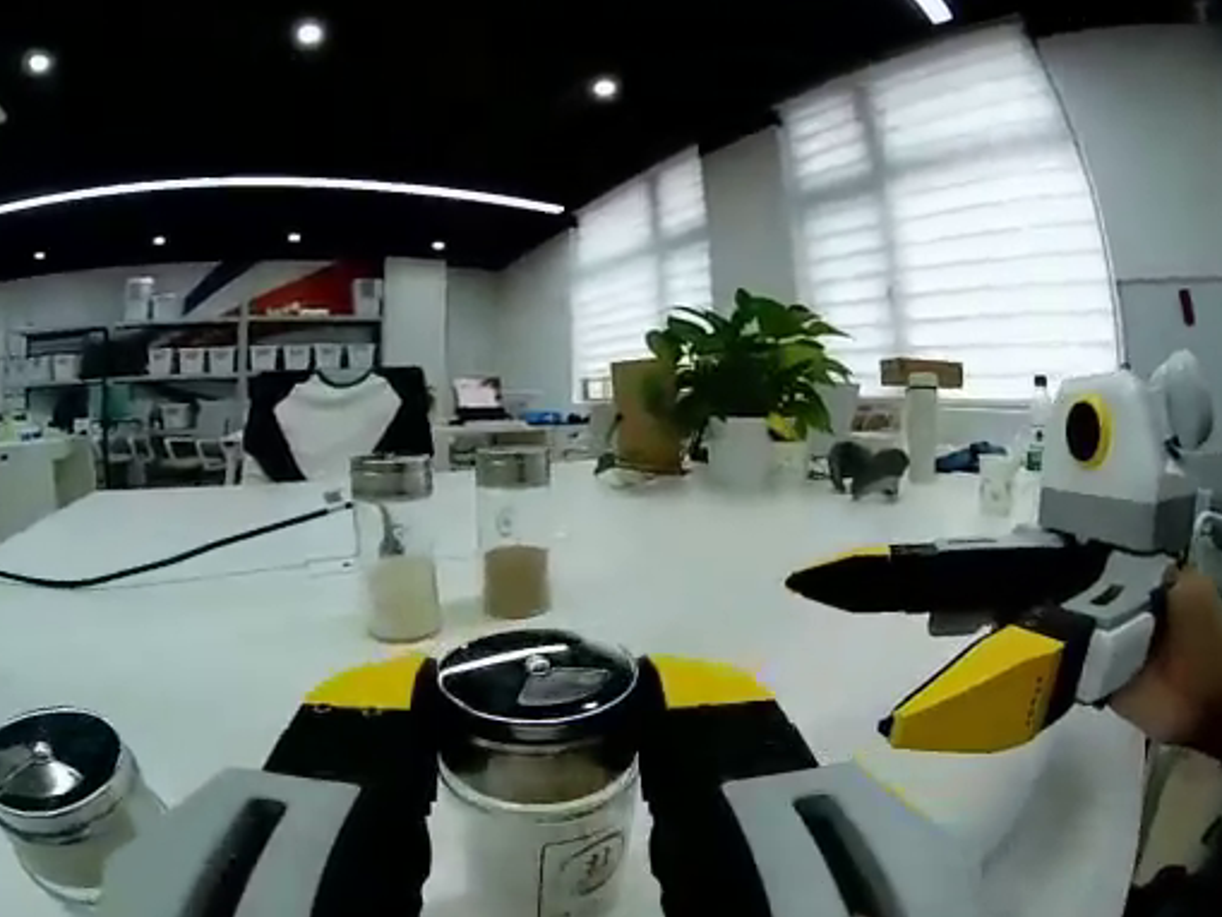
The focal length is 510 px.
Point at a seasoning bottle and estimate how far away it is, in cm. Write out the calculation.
Location: (517, 471)
Endpoints: (478, 532), (548, 532)
Span in pixels = 548 − 478 = 70 px
Real span ≈ 5.0 cm
Distance = focal length × real span / span in pixels = 510 × 5.0 / 70 = 36.4 cm
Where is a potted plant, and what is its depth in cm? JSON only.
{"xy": [747, 368], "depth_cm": 81.6}
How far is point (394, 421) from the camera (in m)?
1.141
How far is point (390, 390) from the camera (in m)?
1.169
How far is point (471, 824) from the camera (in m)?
0.087
